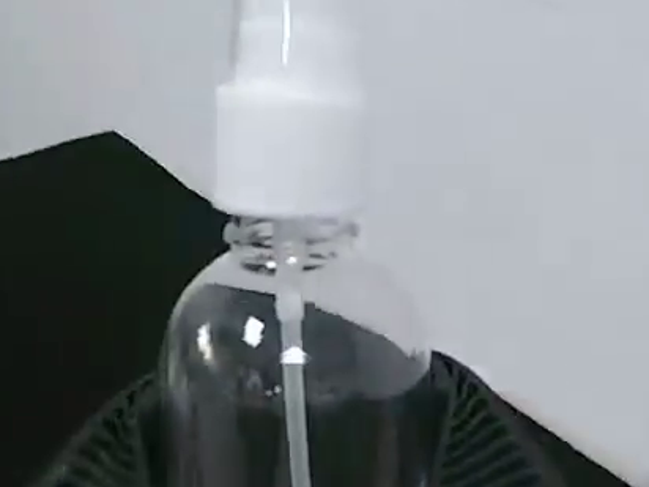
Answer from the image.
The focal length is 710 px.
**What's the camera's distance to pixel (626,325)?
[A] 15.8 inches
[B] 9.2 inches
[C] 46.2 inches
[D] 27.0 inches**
[A] 15.8 inches

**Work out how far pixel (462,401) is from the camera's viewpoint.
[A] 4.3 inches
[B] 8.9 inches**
[A] 4.3 inches

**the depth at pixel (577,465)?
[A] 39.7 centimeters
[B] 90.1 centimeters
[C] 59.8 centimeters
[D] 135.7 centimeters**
[A] 39.7 centimeters

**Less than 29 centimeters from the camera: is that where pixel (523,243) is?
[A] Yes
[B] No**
[B] No

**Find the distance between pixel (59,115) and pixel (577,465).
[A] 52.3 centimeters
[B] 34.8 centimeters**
[A] 52.3 centimeters

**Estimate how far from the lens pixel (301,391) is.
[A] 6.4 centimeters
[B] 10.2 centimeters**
[B] 10.2 centimeters

